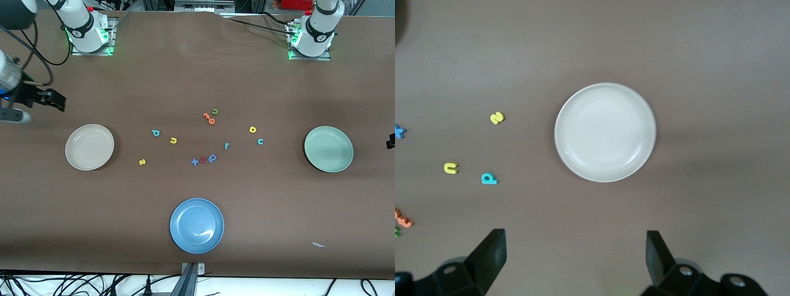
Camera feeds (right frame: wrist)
To point right at the beige plate located at (x=605, y=132), I need to shift 38 mm right and 54 mm up.
Along where the gripper points, the separation between its tips and the beige plate located at (x=605, y=132) is 333 mm.
